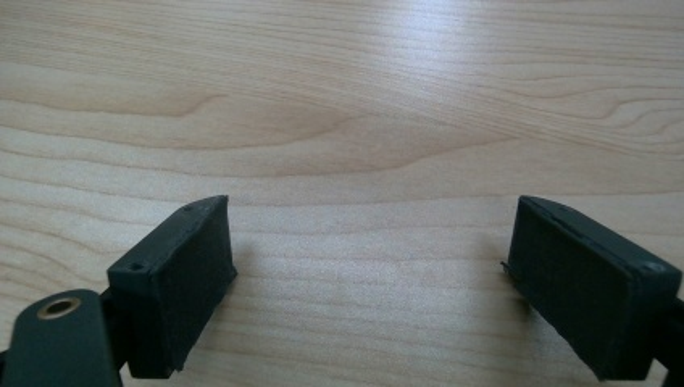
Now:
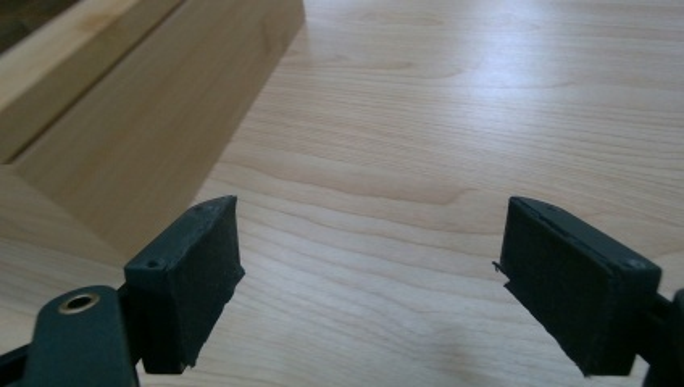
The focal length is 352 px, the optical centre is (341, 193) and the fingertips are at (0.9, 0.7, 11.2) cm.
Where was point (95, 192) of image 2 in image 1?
out of view
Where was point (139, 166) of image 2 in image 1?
out of view
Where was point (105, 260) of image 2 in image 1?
out of view
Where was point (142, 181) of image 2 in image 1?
out of view
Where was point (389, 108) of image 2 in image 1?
[149, 3]
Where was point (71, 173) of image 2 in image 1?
out of view
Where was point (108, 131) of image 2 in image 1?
out of view
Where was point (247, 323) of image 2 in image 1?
out of view
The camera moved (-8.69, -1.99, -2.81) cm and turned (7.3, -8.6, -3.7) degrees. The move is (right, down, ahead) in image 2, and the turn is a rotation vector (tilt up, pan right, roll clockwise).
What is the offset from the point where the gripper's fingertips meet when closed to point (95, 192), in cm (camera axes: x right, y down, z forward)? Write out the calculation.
Same point in image 1: out of view, so can't triangulate
Depth ≈ 13.1 cm
Right of the camera = (x − centre x) × depth ÷ focal length = (95 − 341) × 13.1 ÷ 352 = -9.2 cm
Down from the camera = (y − centre y) × depth ÷ focal length = (192 − 193) × 13.1 ÷ 352 = 0.0 cm
Offset = (right, down, depth) − fingertips = (-9.2, 0.0, 13.1) − (0.9, 0.7, 11.2) = (-10.1, -0.7, 1.9) cm
Would closing now pinch that exact spot? no
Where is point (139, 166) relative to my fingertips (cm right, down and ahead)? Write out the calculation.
Same point in image 1: out of view, so can't triangulate
Depth ≈ 14.8 cm
Right of the camera = (x − centre x) × depth ÷ focal length = (139 − 341) × 14.8 ÷ 352 = -8.5 cm
Down from the camera = (y − centre y) × depth ÷ focal length = (166 − 193) × 14.8 ÷ 352 = -1.1 cm
Offset = (right, down, depth) − fingertips = (-8.5, -1.1, 14.8) − (0.9, 0.7, 11.2) = (-9.4, -1.8, 3.6) cm
Would closing now pinch that exact spot? no
